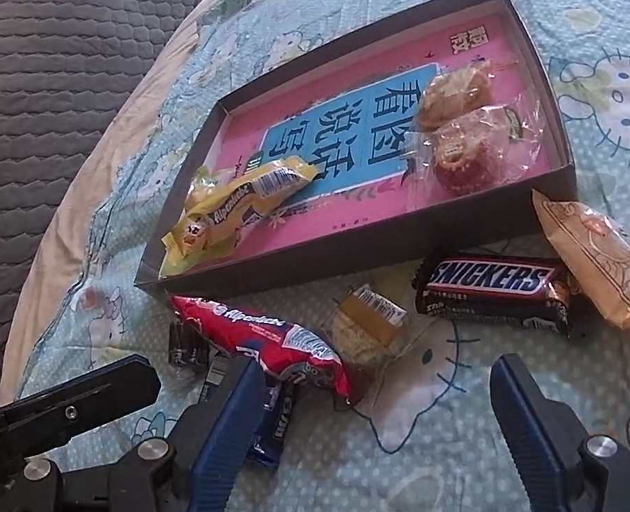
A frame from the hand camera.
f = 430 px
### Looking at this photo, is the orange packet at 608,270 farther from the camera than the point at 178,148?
no

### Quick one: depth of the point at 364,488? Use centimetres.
16.6

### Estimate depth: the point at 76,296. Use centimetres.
44.7

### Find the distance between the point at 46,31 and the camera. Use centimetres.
69.5

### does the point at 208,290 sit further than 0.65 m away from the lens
no

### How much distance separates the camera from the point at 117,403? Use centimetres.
15.0

